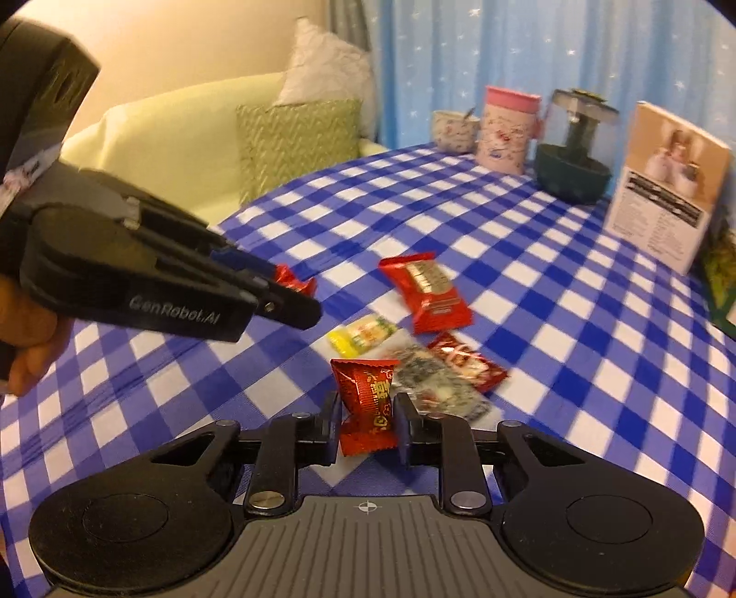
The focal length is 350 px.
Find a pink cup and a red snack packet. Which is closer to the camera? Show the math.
Pink cup: pixel (509, 113), depth ≈ 41.8 cm
Red snack packet: pixel (435, 304), depth ≈ 22.5 cm
Compare the depths: 22.5 < 41.8
Answer: red snack packet
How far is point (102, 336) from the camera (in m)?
0.232
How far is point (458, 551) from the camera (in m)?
0.044
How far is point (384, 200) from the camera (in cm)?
37.8
